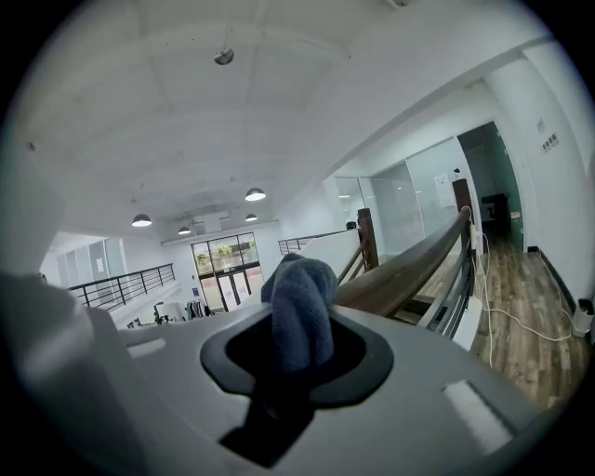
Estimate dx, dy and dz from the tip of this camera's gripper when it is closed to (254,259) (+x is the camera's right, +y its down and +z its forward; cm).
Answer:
(-262.6, 130.7, 739.8)

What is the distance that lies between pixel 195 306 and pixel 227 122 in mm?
7765

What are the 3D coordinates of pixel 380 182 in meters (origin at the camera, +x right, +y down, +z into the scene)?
(2.210, -1.479, 3.539)

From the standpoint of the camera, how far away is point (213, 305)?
6436mm

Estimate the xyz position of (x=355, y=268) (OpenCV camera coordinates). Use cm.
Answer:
(79.8, 49.1, 199.8)

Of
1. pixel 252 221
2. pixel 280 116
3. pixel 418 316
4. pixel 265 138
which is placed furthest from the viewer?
pixel 252 221

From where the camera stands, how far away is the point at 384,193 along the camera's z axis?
3525 millimetres

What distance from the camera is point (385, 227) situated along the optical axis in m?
3.71

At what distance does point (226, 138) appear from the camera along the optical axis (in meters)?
2.61

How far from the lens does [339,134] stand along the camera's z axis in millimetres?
1891

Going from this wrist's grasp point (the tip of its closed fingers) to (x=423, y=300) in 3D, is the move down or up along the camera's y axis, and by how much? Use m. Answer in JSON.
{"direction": "down", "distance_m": 0.722}

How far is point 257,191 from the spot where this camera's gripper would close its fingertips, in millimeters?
3447

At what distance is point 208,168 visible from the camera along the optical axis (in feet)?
10.98

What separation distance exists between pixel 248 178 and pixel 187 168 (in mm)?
1928

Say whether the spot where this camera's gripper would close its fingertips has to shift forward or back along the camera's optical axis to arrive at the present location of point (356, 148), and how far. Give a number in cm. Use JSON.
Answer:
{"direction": "forward", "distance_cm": 163.6}

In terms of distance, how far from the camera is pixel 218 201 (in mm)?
5195

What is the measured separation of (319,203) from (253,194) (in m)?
1.63

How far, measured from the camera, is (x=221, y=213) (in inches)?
207.61

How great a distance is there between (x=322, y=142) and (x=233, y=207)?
505.4 centimetres

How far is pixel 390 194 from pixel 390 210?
0.43m

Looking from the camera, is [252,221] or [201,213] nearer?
[201,213]

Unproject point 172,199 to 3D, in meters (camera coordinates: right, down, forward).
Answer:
(-4.575, -1.268, 3.878)

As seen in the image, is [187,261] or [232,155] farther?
[187,261]

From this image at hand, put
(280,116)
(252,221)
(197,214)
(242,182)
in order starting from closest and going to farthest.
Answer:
(280,116) < (242,182) < (197,214) < (252,221)

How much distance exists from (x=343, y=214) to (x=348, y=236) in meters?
1.37

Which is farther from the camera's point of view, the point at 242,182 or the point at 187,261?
the point at 187,261

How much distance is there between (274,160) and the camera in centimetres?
384.7
